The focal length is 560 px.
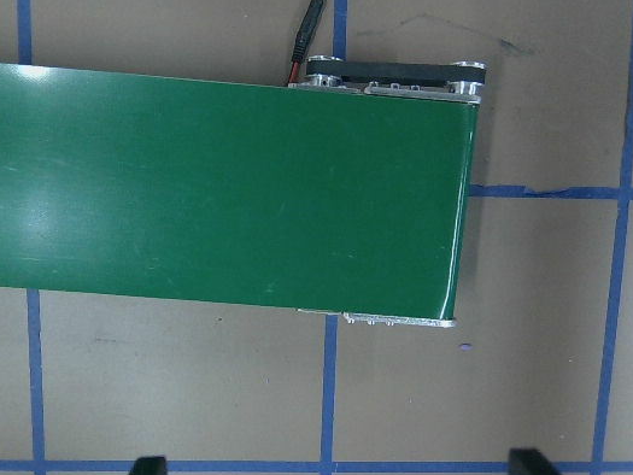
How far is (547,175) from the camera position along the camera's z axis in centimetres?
46.3

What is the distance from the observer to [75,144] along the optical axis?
372mm

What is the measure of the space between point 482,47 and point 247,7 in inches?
7.33

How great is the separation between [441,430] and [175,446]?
0.753 feet

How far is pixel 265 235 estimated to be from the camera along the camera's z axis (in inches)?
15.17

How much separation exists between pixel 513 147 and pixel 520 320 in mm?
144

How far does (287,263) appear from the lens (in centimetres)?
38.8

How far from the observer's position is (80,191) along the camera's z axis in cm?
37.5

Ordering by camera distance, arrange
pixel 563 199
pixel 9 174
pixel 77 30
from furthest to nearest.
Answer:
pixel 563 199 > pixel 77 30 > pixel 9 174

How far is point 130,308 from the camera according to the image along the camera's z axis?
1.479 ft

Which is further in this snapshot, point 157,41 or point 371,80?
point 157,41

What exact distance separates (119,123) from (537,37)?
0.326 meters

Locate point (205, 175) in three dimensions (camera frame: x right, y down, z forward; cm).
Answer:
(-7.6, -4.2, 37.9)

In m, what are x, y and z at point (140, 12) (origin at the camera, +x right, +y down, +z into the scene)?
(-0.135, -0.172, 0.426)

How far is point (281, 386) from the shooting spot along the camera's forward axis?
0.467 metres

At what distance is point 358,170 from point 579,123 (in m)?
0.203

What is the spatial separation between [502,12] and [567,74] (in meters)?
0.072

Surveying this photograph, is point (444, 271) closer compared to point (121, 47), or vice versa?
point (444, 271)

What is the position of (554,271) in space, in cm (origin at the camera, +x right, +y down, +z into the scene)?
(19.8, 2.9, 47.2)

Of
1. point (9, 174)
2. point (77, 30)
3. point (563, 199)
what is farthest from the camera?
point (563, 199)

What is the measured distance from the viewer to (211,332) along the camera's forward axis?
458 mm

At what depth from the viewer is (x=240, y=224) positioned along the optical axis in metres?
0.384

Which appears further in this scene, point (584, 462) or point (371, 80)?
point (584, 462)
